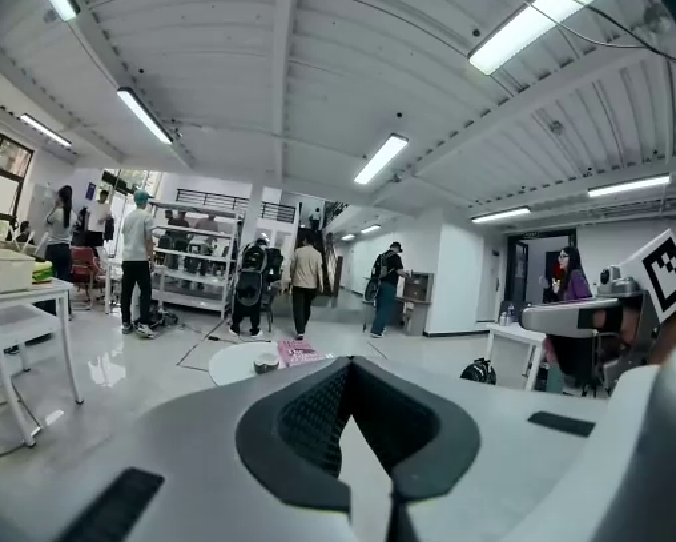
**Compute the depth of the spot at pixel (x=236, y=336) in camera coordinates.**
2.61 m, roughly.

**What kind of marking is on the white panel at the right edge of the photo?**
A black-and-white square marker pattern

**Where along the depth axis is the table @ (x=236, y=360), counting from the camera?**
The camera is 0.80 m from the table @ (x=236, y=360).

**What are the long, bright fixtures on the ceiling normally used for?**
Lighting the room

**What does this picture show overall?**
A wide-angle view from behind a dark-tipped gripper shows several people standing and walking in a bright indoor space with white tables, shelves and a ribbed ceiling.

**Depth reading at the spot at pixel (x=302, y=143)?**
About 2.43 m from the camera.

